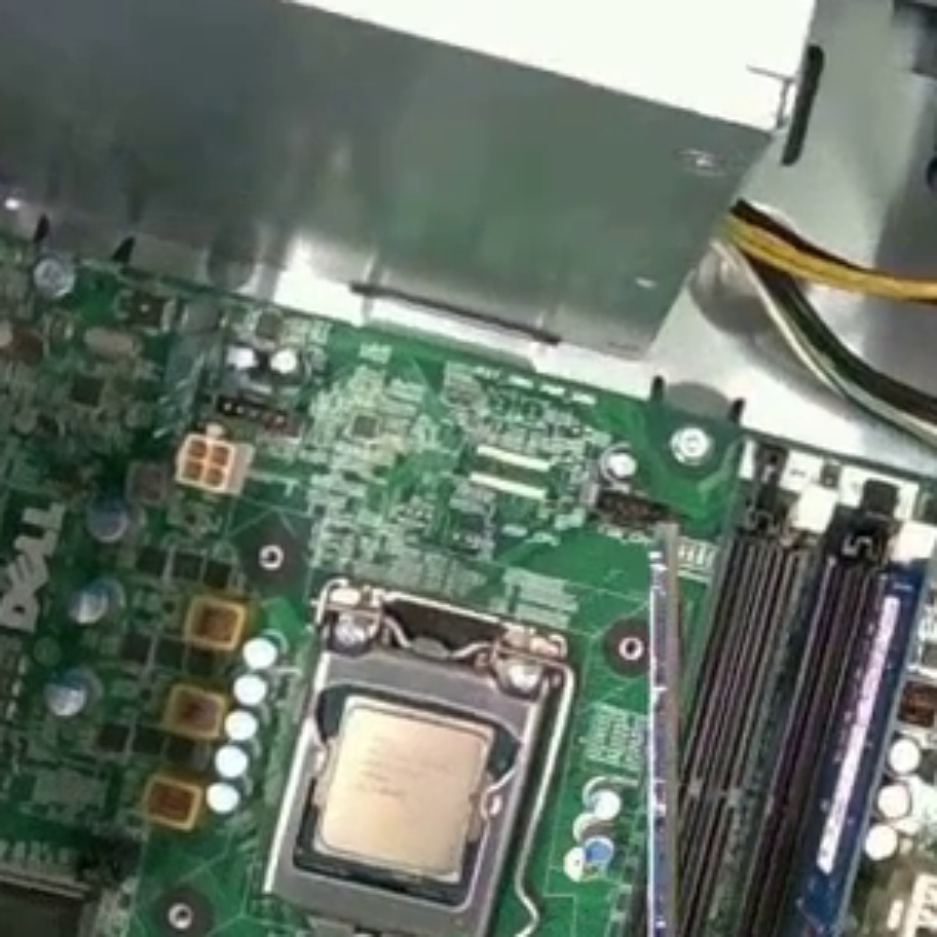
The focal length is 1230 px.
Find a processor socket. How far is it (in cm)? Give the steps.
Location: (423, 769)
Opposite edges: (296, 753), (541, 802)
Apparent size = √((541 - 296)² + (802 - 753)²) = 250 px
Real size ≈ 5.0 cm
Depth = focal length × real size / apparent size = 1230 × 5.0 / 250 = 24.6 cm
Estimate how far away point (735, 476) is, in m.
0.251
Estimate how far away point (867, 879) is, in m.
0.252
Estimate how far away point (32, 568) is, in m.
0.246
